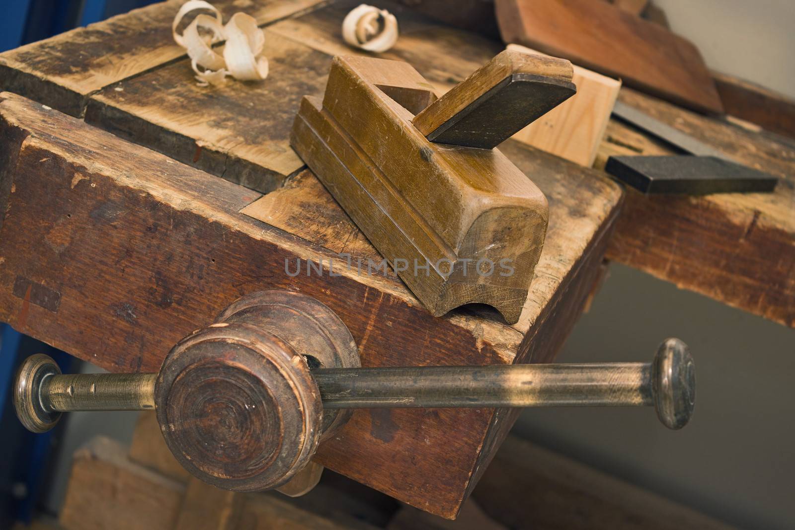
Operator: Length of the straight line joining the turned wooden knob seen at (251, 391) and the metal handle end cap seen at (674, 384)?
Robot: 24.2 centimeters
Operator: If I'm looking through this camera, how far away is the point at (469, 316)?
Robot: 80.8 centimeters
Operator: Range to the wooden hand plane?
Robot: 78.4 centimeters
